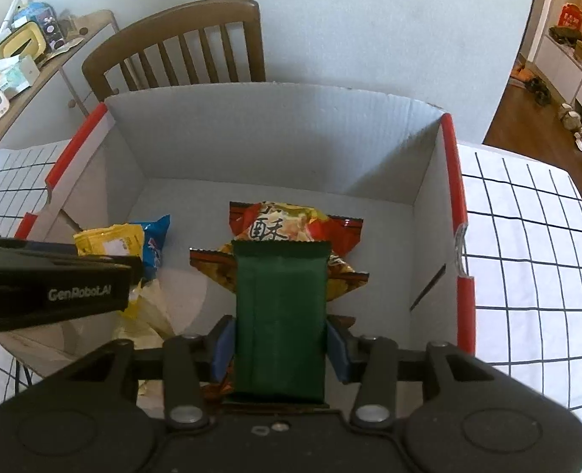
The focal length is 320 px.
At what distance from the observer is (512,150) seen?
54.47 inches

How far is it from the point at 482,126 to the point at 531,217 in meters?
0.983

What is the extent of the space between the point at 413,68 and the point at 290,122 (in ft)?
2.887

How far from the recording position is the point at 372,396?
0.203 ft

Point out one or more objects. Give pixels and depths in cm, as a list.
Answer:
- green wrapper [280,313]: 13.6 cm
- wooden chair [186,41]: 68.2 cm

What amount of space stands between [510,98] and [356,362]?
237.3 centimetres

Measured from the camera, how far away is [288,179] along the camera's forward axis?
279 millimetres

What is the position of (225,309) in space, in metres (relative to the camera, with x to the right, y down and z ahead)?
(-0.050, 0.056, 0.236)

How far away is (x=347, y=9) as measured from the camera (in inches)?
28.36

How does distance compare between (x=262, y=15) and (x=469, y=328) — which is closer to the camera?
(x=469, y=328)

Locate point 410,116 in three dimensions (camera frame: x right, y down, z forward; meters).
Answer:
(0.083, -0.083, 0.196)

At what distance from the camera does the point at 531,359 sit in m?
0.192

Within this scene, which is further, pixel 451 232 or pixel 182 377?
pixel 451 232

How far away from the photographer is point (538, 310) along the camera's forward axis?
21.3cm

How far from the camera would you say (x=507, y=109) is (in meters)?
1.573

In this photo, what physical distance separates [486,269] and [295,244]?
7.69 inches

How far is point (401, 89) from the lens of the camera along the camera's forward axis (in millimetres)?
943

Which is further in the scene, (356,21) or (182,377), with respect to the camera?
(356,21)
